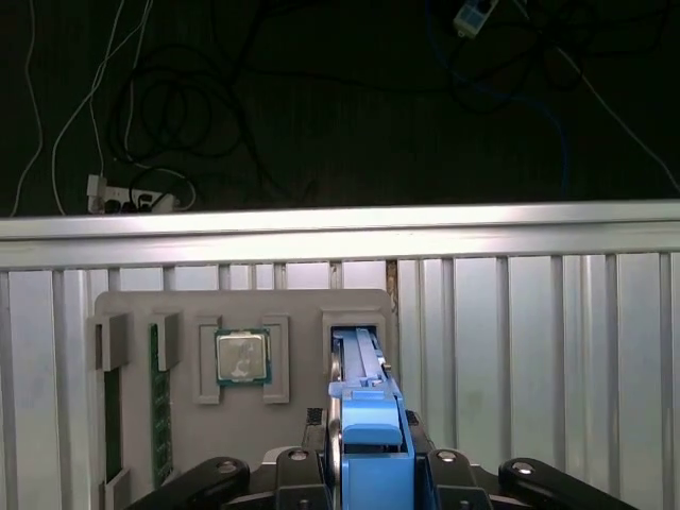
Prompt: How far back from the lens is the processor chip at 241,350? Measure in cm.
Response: approx. 28.0 cm

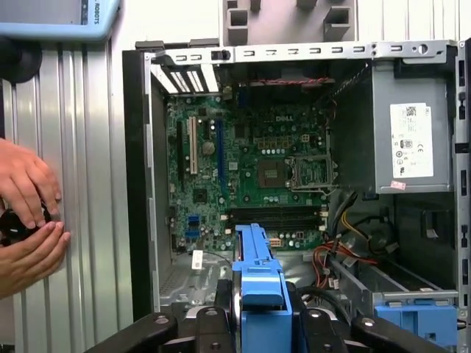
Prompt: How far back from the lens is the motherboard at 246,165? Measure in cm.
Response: approx. 44.7 cm

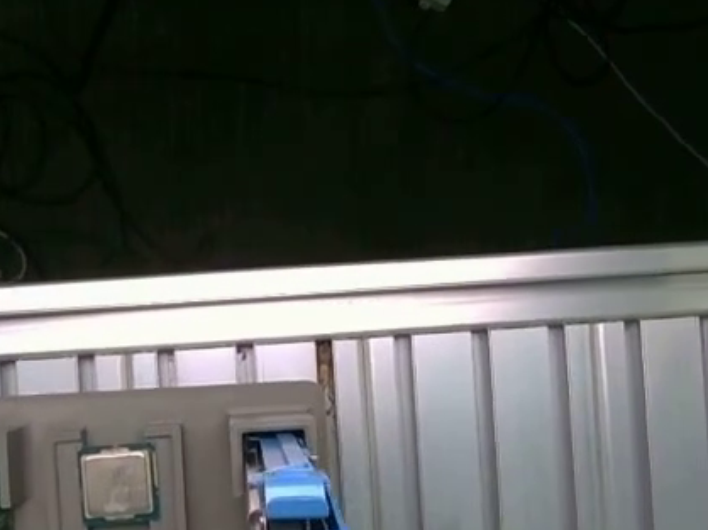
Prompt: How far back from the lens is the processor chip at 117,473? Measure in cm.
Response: approx. 31.6 cm

